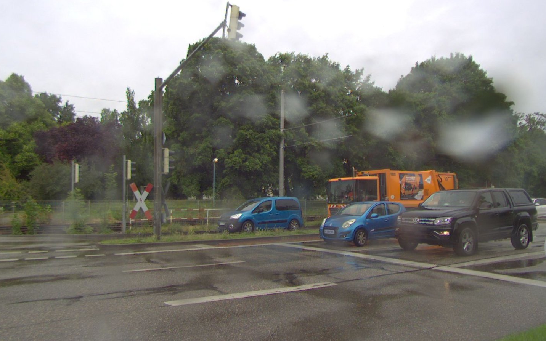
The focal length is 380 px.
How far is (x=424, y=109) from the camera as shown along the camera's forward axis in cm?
5076

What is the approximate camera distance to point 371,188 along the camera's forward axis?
21001 millimetres

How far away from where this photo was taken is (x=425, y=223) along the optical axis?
10.5 metres

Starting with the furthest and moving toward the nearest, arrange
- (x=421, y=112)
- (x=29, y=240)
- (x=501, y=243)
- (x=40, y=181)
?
1. (x=421, y=112)
2. (x=40, y=181)
3. (x=29, y=240)
4. (x=501, y=243)

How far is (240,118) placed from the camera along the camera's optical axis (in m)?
36.0

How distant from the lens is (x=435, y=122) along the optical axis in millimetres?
53978

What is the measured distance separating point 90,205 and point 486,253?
2828 cm

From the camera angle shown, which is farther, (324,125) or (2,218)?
(324,125)

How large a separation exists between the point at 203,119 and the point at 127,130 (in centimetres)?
724

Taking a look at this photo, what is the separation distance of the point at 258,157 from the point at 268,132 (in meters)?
2.79

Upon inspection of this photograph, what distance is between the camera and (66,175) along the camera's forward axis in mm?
26857

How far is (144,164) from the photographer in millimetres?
34651

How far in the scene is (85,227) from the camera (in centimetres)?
1592

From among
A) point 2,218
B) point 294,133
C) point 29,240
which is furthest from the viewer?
point 294,133

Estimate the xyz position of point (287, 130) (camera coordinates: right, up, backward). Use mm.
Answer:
(1334, 3640, -35748)

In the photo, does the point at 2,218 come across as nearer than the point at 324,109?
Yes

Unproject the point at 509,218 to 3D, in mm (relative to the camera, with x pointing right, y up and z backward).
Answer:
(2409, -481, -4037)

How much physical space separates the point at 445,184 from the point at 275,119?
15.9 m

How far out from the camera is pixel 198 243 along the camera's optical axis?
12.3 meters

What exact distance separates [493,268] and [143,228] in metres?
15.4

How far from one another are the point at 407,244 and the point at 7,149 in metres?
48.5

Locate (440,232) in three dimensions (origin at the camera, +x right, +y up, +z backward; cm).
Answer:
(442, -160, -1029)

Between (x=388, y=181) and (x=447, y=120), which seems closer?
(x=388, y=181)
